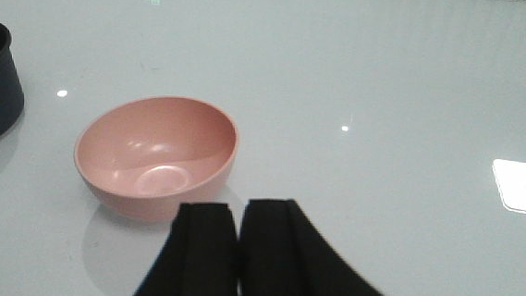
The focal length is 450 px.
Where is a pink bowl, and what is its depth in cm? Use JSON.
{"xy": [157, 154], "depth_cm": 43.6}
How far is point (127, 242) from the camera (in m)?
0.370
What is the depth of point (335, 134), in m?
0.488
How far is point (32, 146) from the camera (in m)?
0.469
